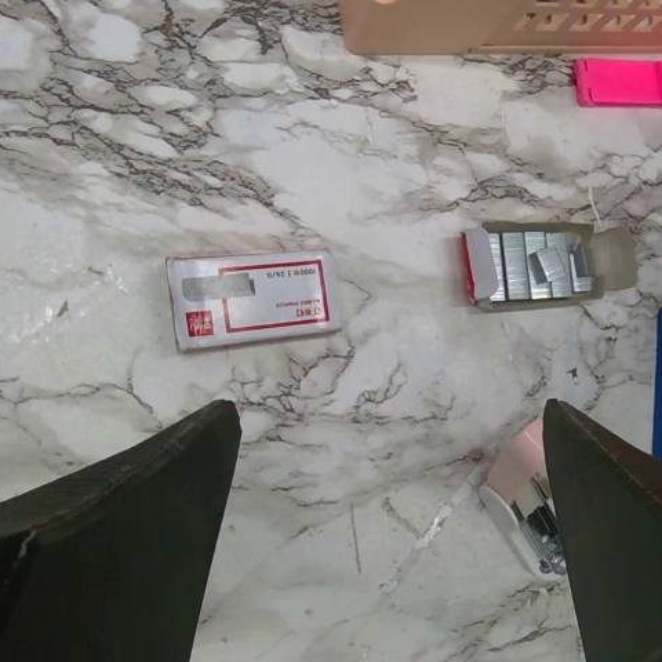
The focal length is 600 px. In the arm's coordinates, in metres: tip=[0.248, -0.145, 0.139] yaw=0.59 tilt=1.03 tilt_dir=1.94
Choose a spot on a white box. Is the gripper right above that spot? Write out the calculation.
White box: at (247, 297)
Where the gripper would land: (303, 411)
Gap right in the picture ~ -0.026 m
Gap up in the picture ~ 0.047 m
Picture right, in the arm's axes = (cos(yaw), sin(yaw)) = (cos(0.59), sin(0.59)) = (0.831, 0.556)
Picture up, in the arm's axes = (-sin(yaw), cos(yaw)) = (-0.556, 0.831)
Move = gap right * picture right + gap up * picture up = -0.026 * (0.831, 0.556) + 0.047 * (-0.556, 0.831) = (-0.048, 0.025) m
Target = tip + move = (0.248, -0.145) + (-0.048, 0.025) = (0.200, -0.120) m
Distance to move = sqrt((-0.048)**2 + 0.025**2) = 0.054 m
Lined up (within 0.02 m)? 0.054 >= 0.02, so no
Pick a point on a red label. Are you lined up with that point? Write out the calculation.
Red label: at (199, 320)
Where the gripper would land: (303, 411)
Gap right in the picture ~ -0.045 m
Gap up in the picture ~ 0.036 m
Picture right, in the arm's axes = (cos(yaw), sin(yaw)) = (cos(0.59), sin(0.59)) = (0.831, 0.556)
Picture up, in the arm's axes = (-sin(yaw), cos(yaw)) = (-0.556, 0.831)
Move = gap right * picture right + gap up * picture up = -0.045 * (0.831, 0.556) + 0.036 * (-0.556, 0.831) = (-0.057, 0.005) m
Target = tip + move = (0.248, -0.145) + (-0.057, 0.005) = (0.191, -0.140) m
Distance to move = sqrt((-0.057)**2 + 0.005**2) = 0.057 m
Lined up (within 0.02 m)? 0.057 >= 0.02, so no
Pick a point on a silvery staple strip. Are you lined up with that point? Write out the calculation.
Silvery staple strip: at (535, 237)
Where the gripper would land: (303, 411)
Gap right in the picture ~ 0.117 m
Gap up in the picture ~ 0.088 m
Picture right, in the arm's axes = (cos(yaw), sin(yaw)) = (cos(0.59), sin(0.59)) = (0.831, 0.556)
Picture up, in the arm's axes = (-sin(yaw), cos(yaw)) = (-0.556, 0.831)
Move = gap right * picture right + gap up * picture up = 0.117 * (0.831, 0.556) + 0.088 * (-0.556, 0.831) = (0.048, 0.138) m
Target = tip + move = (0.248, -0.145) + (0.048, 0.138) = (0.296, -0.007) m
Distance to move = sqrt(0.048**2 + 0.138**2) = 0.146 m
Lined up (within 0.02 m)? 0.146 >= 0.02, so no
